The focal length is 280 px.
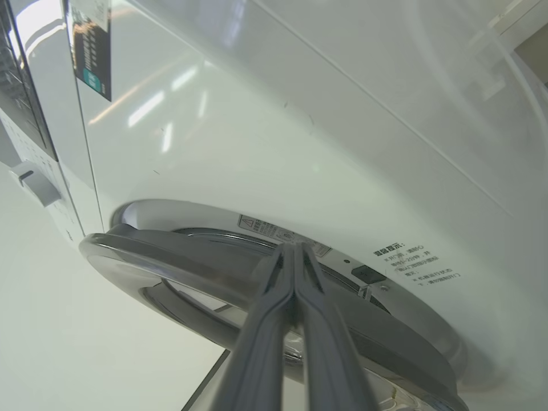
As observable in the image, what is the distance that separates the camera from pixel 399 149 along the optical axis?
0.464ft

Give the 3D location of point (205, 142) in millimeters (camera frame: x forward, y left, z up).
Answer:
(157, 38, 34)

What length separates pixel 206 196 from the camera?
19.4cm

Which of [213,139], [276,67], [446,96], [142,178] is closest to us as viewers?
[276,67]

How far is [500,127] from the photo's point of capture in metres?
0.200

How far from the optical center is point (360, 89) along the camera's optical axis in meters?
0.145

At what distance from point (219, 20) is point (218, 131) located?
4.9 centimetres

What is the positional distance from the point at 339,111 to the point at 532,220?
0.156m

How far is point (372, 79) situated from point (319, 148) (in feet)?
0.200

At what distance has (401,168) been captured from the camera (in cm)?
13.7

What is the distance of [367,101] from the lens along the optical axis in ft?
0.472

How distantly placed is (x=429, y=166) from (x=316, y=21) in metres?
0.099

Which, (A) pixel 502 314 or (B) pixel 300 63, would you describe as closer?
(B) pixel 300 63

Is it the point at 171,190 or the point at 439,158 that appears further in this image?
the point at 171,190

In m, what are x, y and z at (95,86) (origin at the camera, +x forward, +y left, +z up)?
(0.162, 0.103, 0.068)

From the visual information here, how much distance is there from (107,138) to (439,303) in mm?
251

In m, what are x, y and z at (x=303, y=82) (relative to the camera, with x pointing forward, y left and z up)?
(0.130, -0.014, 0.057)

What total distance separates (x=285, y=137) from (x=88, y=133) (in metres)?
0.156

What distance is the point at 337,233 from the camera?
16.7cm

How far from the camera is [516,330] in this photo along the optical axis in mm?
174

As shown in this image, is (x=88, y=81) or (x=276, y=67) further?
(x=88, y=81)

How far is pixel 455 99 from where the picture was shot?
184mm

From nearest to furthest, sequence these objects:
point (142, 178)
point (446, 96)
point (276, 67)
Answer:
1. point (276, 67)
2. point (446, 96)
3. point (142, 178)
